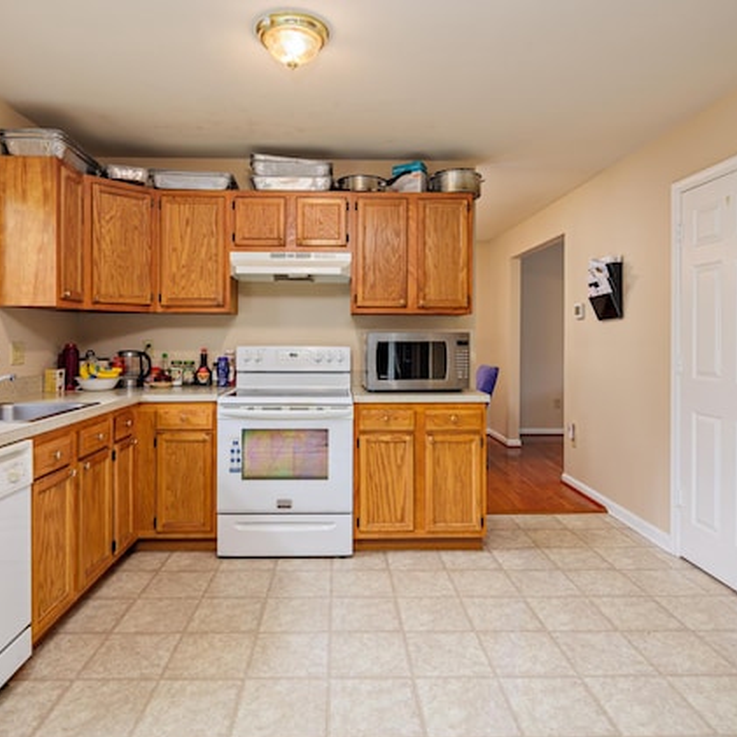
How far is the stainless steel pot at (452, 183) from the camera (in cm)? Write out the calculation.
Edges: (430, 176), (482, 185)
True size ≈ 32.2 cm
Size in pixels = √((482 − 430)² + (185 − 176)²) = 53 px
Focal length ≈ 540 px
Depth = focal length × true size / size in pixels = 540 × 32.2 / 53 = 328.1 cm
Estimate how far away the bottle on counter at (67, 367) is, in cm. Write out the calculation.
Edges: (69, 342), (67, 391)
True size ≈ 30.2 cm
Size in pixels = √((69 − 67)² + (391 − 342)²) = 49 px
Depth = focal length × true size / size in pixels = 540 × 30.2 / 49 = 332.8 cm
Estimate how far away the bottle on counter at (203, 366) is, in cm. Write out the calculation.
Edges: (203, 347), (203, 385)
True size ≈ 25.0 cm
Size in pixels = 385 − 347 = 38 px
Depth = focal length × true size / size in pixels = 540 × 25.0 / 38 = 355.3 cm
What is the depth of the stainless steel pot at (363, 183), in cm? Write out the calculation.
Edges: (334, 183), (385, 183)
True size ≈ 31.5 cm
Size in pixels = 385 − 334 = 51 px
Depth = focal length × true size / size in pixels = 540 × 31.5 / 51 = 333.5 cm
